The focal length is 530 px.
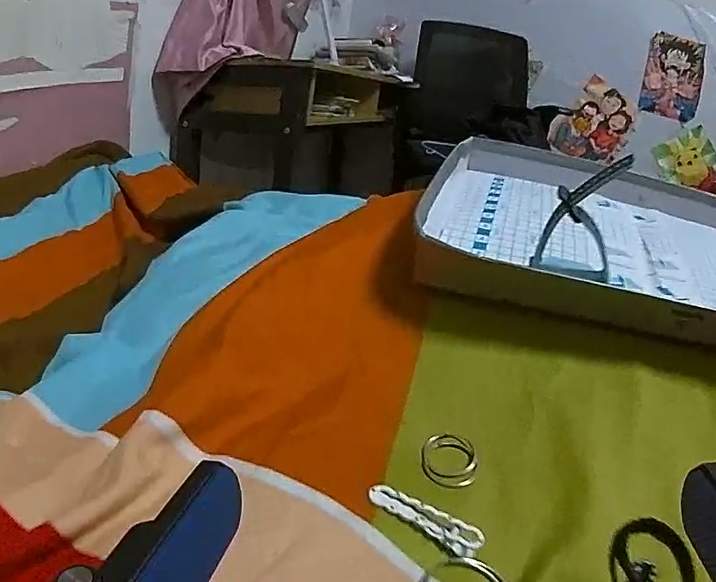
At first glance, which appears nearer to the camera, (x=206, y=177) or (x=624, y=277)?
(x=624, y=277)

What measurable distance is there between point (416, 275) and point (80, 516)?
0.810ft

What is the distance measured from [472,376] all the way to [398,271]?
9.6cm

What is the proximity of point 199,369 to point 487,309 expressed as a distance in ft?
0.61

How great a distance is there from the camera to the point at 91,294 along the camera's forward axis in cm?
59.6

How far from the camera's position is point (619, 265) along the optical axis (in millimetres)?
379

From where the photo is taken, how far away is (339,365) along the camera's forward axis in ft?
1.04

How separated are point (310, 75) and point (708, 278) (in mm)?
989

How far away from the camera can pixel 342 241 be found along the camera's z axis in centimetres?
39.8

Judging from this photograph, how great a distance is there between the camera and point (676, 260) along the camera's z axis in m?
0.39

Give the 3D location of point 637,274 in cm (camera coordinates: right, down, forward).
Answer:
(21.2, -1.4, 36.7)

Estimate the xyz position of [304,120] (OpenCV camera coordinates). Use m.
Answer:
(-0.131, -0.388, 1.174)

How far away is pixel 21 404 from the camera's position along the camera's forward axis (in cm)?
27.5

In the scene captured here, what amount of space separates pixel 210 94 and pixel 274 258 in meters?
0.99

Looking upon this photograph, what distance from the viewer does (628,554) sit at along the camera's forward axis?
21.4cm

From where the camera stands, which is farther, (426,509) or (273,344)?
(273,344)

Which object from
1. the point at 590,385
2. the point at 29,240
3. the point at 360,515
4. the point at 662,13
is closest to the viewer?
the point at 360,515

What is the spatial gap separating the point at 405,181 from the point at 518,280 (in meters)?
2.03

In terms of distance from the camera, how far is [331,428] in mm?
281

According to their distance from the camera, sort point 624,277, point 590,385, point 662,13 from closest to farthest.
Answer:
point 590,385 → point 624,277 → point 662,13

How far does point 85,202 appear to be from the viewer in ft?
2.81

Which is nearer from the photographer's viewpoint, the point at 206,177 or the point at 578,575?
the point at 578,575

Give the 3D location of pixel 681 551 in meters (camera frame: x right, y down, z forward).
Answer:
(0.163, 0.137, 0.215)
